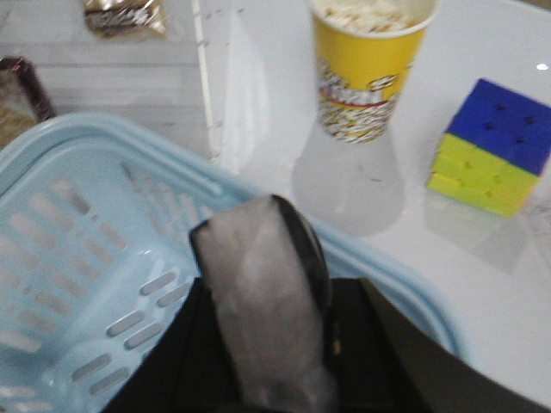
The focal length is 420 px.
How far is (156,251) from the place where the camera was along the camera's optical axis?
1.428 feet

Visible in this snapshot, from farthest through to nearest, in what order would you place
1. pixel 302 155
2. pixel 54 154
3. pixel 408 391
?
pixel 302 155, pixel 54 154, pixel 408 391

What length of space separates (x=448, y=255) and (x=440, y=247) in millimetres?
12

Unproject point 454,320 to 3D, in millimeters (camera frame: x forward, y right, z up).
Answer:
(222, 94, -64)

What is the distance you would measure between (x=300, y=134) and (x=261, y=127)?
1.99 inches

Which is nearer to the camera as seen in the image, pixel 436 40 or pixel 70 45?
pixel 436 40

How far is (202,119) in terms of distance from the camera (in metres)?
0.569

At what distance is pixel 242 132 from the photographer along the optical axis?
20.71 inches

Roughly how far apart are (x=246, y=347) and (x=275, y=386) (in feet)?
0.033

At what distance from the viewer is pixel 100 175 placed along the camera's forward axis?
0.334 m

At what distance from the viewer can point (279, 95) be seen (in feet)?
1.820

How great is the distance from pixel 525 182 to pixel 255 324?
0.376 metres

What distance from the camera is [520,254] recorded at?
1.424 ft

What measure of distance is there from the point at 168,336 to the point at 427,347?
0.178ft

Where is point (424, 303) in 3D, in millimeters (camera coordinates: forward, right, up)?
(228, 82, -57)

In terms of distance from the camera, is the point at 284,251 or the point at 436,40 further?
the point at 436,40

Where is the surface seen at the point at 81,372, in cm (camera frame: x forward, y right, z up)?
(38.6, -17.3, -15.9)

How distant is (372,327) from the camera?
9.8 cm

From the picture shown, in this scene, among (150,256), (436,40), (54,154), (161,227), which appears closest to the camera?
(54,154)

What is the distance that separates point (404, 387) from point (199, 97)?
55.1 centimetres

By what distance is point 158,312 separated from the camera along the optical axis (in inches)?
16.14

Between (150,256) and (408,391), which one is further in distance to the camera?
(150,256)

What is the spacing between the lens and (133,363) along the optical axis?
389 millimetres
